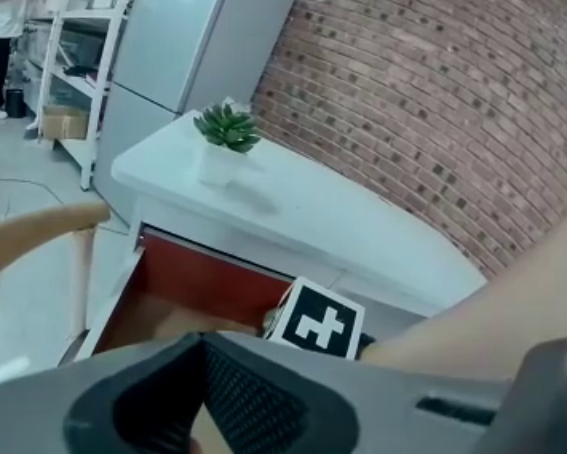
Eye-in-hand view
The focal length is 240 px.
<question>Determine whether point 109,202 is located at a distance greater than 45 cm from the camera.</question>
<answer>yes</answer>
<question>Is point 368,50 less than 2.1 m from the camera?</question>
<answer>yes</answer>
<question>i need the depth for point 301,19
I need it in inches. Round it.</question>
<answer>43</answer>
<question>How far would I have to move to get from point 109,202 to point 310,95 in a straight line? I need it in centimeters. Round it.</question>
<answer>124</answer>
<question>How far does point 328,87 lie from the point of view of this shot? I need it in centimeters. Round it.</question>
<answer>117</answer>
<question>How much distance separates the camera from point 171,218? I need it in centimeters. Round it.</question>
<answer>28</answer>
